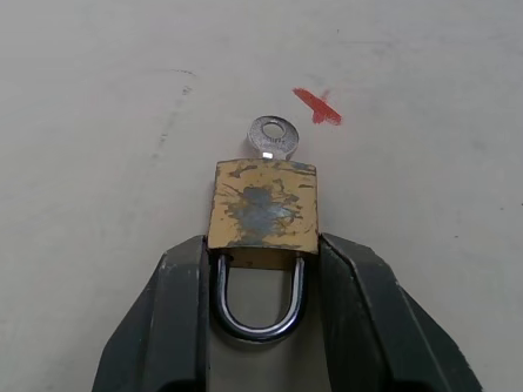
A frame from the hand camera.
closest to cam between the brass padlock near <263, 211> and the small red cross near <319, 107>? Reply in plain English. -> Going with the brass padlock.
Could you estimate how far the key near <272, 136> is from the camera? Reply in plain English. -> I'd estimate 11.2cm.
How far away does point <471, 245> sit from the point where this was shot? Reply in plain English. -> 10.4cm, roughly.
How far does point <406, 328> lie from the point of view of this shot? Reply in plain English. -> Point <406, 328> sits about 6.6cm away.
Quick one: depth of point <383, 182>? Reply in plain English. -> 11.2cm from the camera.
Tell me by how much point <187, 157> is farther from the camera than point <519, 383>. Reply in plain English. -> My estimate is 2.1cm.
What's the range from the camera to point <340, 285>? Reply in plain English. -> Roughly 7.9cm.
